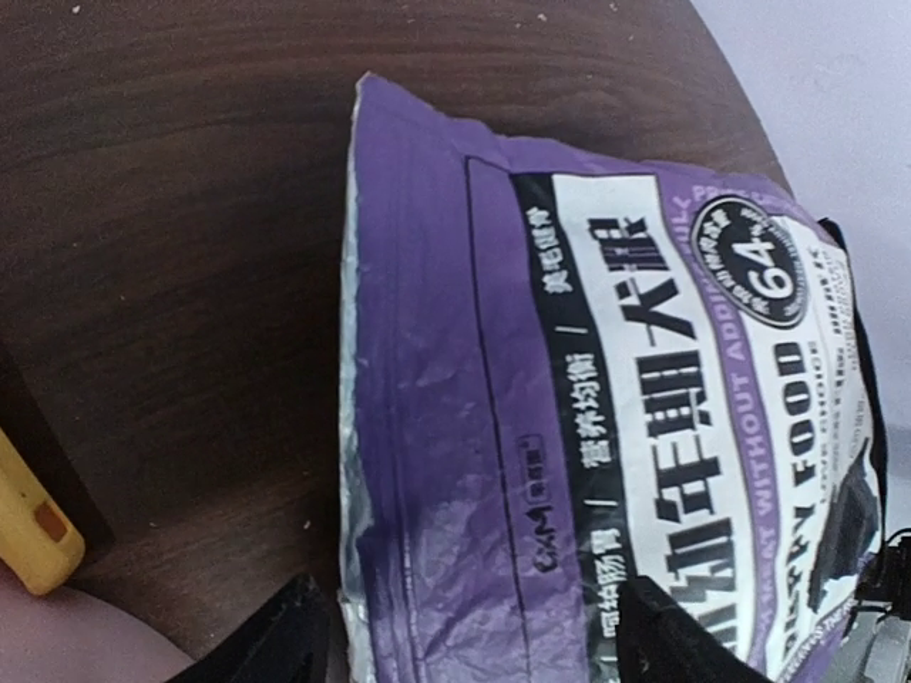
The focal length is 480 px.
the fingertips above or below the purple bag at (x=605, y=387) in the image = below
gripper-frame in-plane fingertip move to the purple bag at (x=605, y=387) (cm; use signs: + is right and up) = [4, 2]
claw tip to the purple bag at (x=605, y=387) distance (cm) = 8
